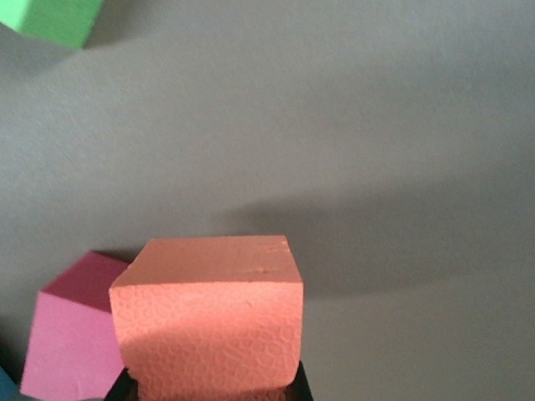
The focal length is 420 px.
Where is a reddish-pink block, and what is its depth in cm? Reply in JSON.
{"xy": [72, 360], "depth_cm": 20.7}
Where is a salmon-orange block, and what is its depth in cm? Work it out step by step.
Location: (208, 310)
Edge pixels: (120, 345), (300, 343)
Size in the image = sqrt((300 - 120)^2 + (345 - 343)^2) = 180 px
Real size: about 5.7 cm
Distance = focal length * real size / size in the image = 420 * 5.7 / 180 = 13.3 cm
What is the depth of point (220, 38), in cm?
21.5
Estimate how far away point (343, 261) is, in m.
0.25
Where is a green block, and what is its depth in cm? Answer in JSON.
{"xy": [46, 3], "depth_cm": 17.2}
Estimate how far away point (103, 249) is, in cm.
25.3
